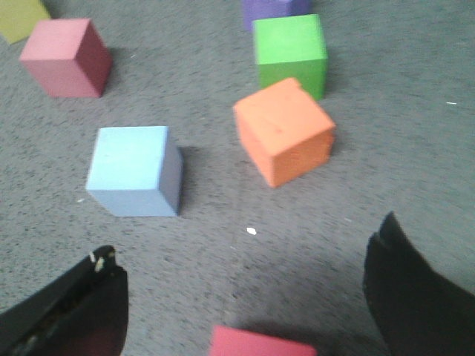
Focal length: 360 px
Question: To slide the block at <134, 178> toward the purple cube at <257, 12>, which way should I push it, right or left, from the camera's view?
A. right
B. left
Answer: A

Question: If the left half of the photo were blacked out, could you still see the block at <134, 178>?
A. no
B. yes
Answer: A

Question: Rotate this image 180 degrees: would the pink cube at <230, 341> then appear higher than the purple cube at <257, 12>?
A. yes
B. no
Answer: A

Question: Which direction should the purple cube at <257, 12> be pushed, toward the camera or away from the camera, so it ends up the same distance from the lens as the pink cube at <230, 341>?
A. away from the camera
B. toward the camera
Answer: B

